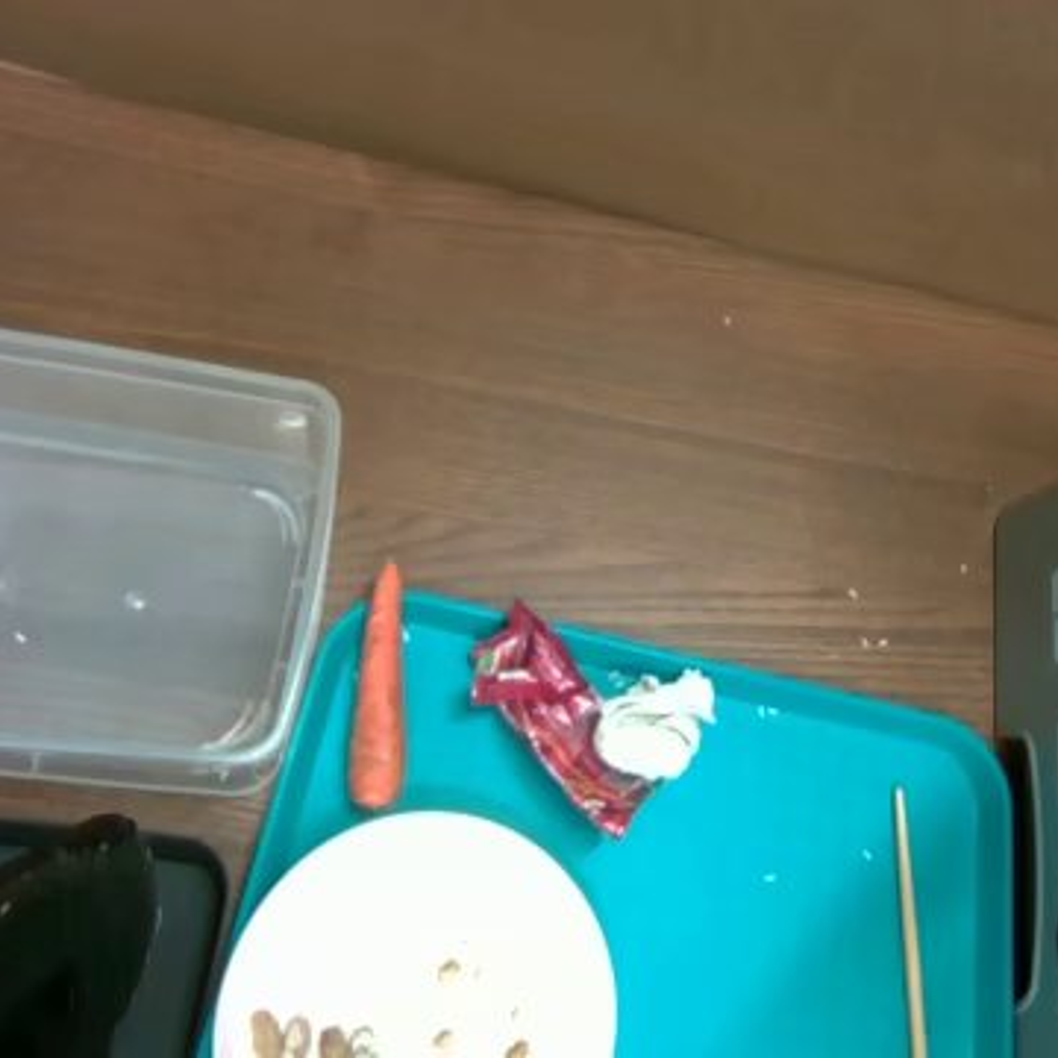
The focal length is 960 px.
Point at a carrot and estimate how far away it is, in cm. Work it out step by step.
Position in the image: (377, 753)
Edges: (377, 580), (377, 806)
Apparent size = 806 - 580 = 226 px
True size ≈ 11.7 cm
Depth = focal length × true size / apparent size = 960 × 11.7 / 226 = 49.7 cm
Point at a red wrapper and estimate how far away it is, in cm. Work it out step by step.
Position in the image: (533, 686)
Edges: (535, 753), (595, 693)
Apparent size = √((595 - 535)² + (753 - 693)²) = 85 px
True size ≈ 4.6 cm
Depth = focal length × true size / apparent size = 960 × 4.6 / 85 = 52.0 cm
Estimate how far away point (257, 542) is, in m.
0.531
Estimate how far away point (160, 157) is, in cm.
61.0
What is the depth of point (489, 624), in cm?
53.8
